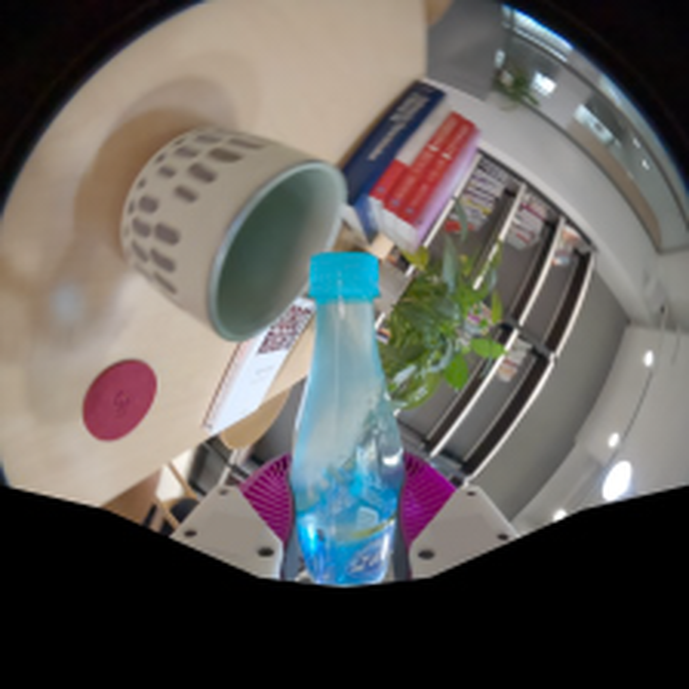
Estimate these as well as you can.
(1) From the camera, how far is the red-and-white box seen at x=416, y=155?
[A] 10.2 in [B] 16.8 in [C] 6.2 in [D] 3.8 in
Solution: A
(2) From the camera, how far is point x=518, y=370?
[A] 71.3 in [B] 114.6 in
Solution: A
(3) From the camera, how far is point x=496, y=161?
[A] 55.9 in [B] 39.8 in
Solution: A
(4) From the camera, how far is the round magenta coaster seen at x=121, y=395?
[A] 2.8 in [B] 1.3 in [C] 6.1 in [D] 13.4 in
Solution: C
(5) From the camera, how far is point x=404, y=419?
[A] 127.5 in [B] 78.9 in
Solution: B
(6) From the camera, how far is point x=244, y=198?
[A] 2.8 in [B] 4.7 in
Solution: A
